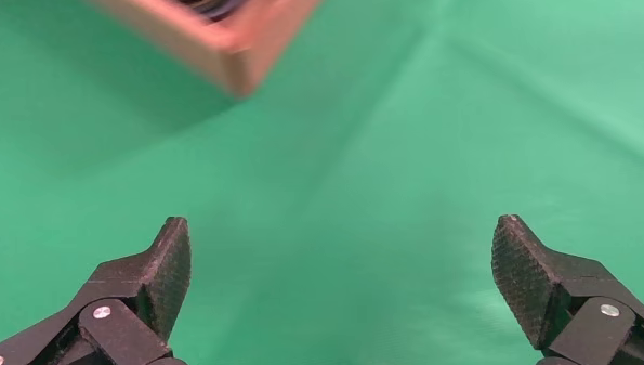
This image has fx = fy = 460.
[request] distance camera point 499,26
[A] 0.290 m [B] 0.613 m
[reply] A
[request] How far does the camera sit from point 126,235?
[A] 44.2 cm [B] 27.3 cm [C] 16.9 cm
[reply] B
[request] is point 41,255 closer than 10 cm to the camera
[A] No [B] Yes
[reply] A
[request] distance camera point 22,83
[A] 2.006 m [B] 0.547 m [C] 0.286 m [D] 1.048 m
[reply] C
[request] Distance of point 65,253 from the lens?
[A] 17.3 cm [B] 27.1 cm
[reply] B
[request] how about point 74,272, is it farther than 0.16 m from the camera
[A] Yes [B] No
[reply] A
